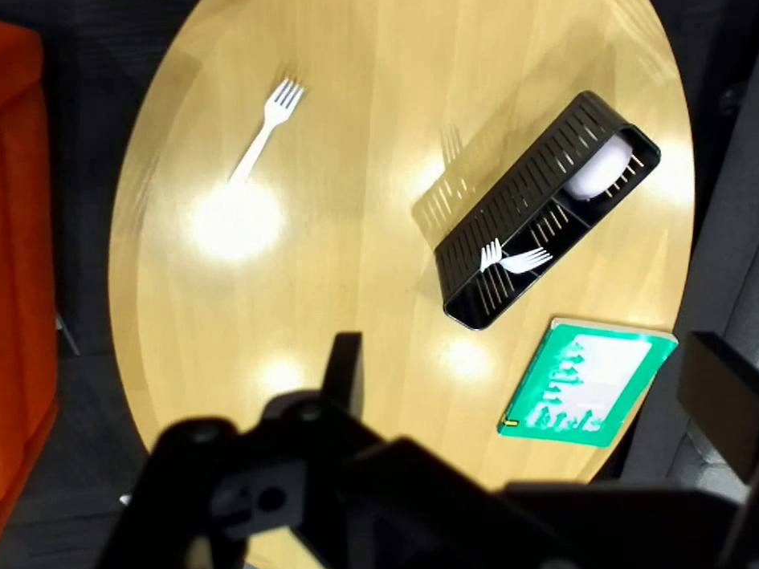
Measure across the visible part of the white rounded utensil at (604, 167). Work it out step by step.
True size ≈ 7.1 cm
Opposite edges: (575, 198), (628, 144)
Size in the image = √((628 - 575)² + (198 - 144)²) = 76 px
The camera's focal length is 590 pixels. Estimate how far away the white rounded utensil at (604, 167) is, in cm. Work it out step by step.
Depth = focal length × true size / size in the image = 590 × 7.1 / 76 = 55.1 cm
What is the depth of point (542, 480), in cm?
101.8
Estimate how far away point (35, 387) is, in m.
1.040
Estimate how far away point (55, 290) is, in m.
1.237
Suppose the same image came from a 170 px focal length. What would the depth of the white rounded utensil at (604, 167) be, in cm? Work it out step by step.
Depth = focal length × true size / size in the image = 170 × 7.1 / 76 = 15.9 cm
